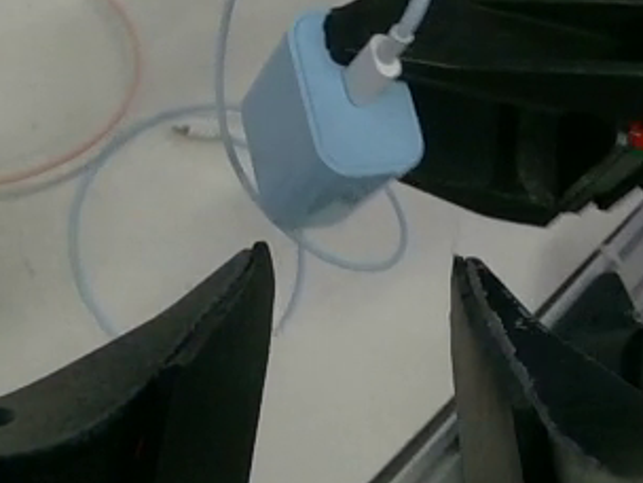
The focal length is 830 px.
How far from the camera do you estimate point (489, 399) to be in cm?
9.3

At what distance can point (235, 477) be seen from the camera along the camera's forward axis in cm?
12.2

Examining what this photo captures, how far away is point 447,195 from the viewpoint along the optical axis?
0.803 feet

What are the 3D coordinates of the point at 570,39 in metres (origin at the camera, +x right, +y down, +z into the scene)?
(0.061, -0.049, 0.196)

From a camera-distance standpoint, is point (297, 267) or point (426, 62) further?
point (297, 267)

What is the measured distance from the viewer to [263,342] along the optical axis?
5.71 inches

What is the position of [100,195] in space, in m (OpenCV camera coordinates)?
(-0.100, -0.021, 0.385)

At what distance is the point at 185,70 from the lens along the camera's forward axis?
42.4 centimetres

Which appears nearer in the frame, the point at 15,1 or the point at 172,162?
the point at 15,1

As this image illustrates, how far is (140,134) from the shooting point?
1.322 ft

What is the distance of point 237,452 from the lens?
0.404 ft

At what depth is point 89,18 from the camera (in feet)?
1.31

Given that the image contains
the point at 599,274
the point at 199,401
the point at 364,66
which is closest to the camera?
the point at 199,401

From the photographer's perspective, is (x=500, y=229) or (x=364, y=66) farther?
(x=500, y=229)

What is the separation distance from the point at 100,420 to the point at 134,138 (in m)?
0.34

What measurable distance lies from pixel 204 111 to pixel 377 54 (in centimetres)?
26.0

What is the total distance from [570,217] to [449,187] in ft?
1.26

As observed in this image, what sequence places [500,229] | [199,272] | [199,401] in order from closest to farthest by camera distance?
[199,401] < [199,272] < [500,229]

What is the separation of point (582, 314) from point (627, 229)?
108 mm

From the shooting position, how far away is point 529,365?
9.3cm

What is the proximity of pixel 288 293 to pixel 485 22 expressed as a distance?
0.26 m

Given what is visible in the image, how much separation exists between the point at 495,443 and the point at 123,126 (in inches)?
13.37

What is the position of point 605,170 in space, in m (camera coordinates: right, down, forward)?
(0.078, -0.019, 0.221)
